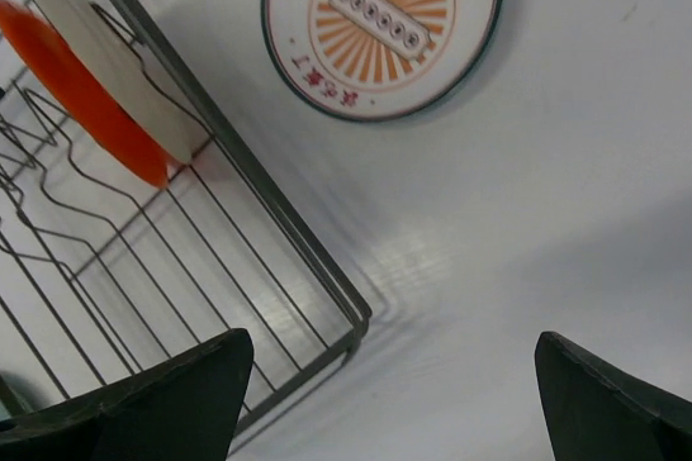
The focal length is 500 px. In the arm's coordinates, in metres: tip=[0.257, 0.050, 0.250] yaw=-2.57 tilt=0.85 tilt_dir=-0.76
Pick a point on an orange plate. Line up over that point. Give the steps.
Orange plate: at (42, 48)
Spot straight below the gripper: (486, 288)
Error right in the picture ≈ -0.259 m
Error up in the picture ≈ 0.154 m
Picture right, in the arm's axes = (cos(yaw), sin(yaw)) = (cos(-2.57), sin(-2.57)) = (-0.841, -0.541)
Picture up, in the arm's axes = (-sin(yaw), cos(yaw)) = (0.541, -0.841)
Move = error right * picture right + error up * picture up = -0.259 * (-0.841, -0.541) + 0.154 * (0.541, -0.841) = (0.301, 0.011) m
Goal = tip + move = (0.257, 0.050) + (0.301, 0.011) = (0.558, 0.061) m
Length of the move = sqrt(0.301^2 + 0.011^2) = 0.301 m
Already lined up (within 0.02 m)? 0.301 >= 0.02, so no
